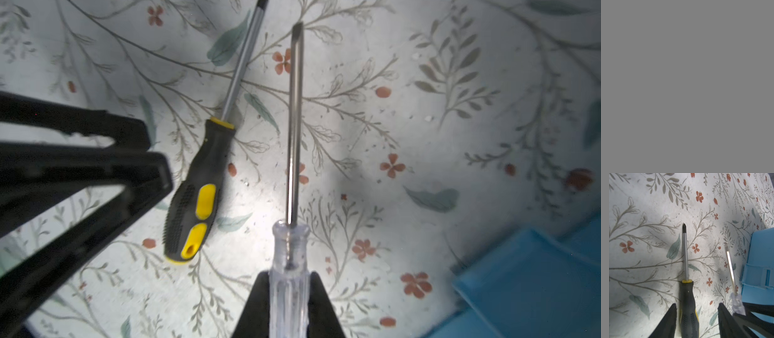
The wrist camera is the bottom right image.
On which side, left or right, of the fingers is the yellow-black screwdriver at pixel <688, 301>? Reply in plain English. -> To reach the yellow-black screwdriver at pixel <688, 301>, the hand has to go left.
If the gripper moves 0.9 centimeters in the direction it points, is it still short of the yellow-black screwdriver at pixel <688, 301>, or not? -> yep
